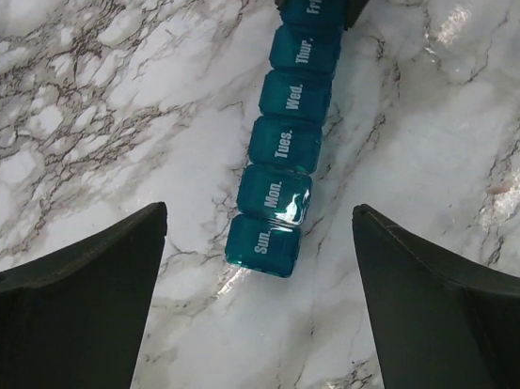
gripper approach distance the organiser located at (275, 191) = 4 centimeters
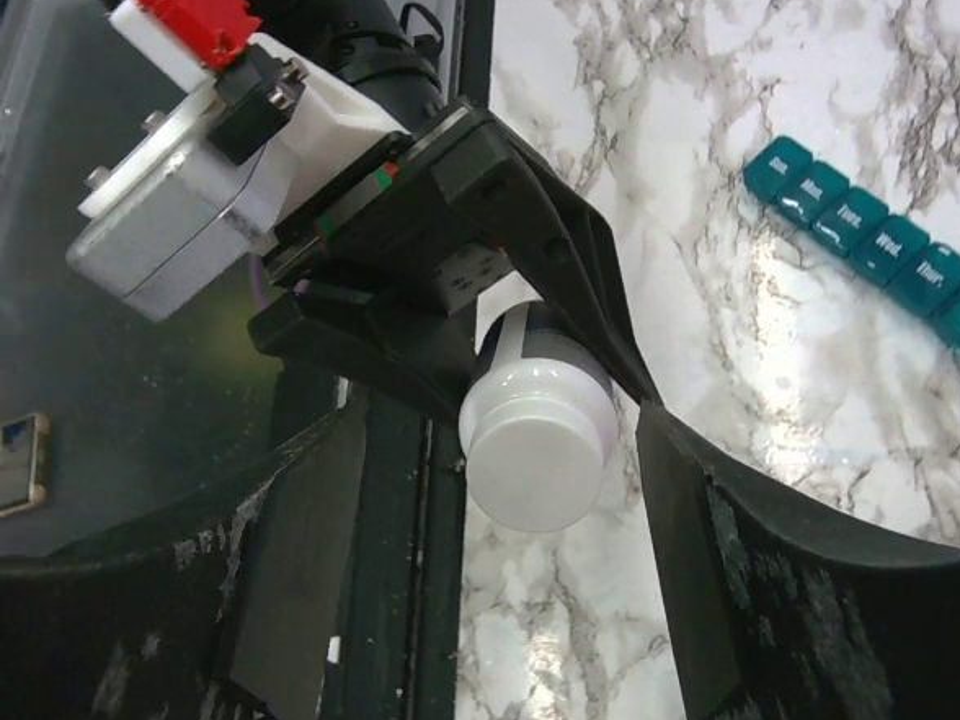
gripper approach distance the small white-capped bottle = 1 centimeter
